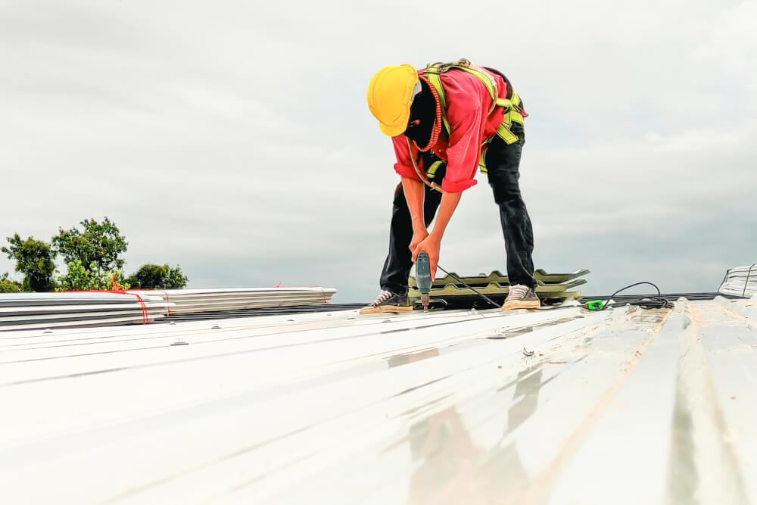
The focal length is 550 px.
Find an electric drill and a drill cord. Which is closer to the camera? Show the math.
Electric drill: at (423, 278), depth ≈ 218.0 cm
Drill cord: at (468, 287), depth ≈ 254.8 cm
Depths: 218.0 < 254.8
Closer: electric drill
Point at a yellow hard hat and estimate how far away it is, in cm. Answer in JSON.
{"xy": [392, 97], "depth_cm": 195.6}
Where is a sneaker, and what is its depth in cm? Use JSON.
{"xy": [387, 303], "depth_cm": 245.9}
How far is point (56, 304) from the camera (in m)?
2.15
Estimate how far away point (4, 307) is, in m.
2.07
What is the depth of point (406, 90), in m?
1.93
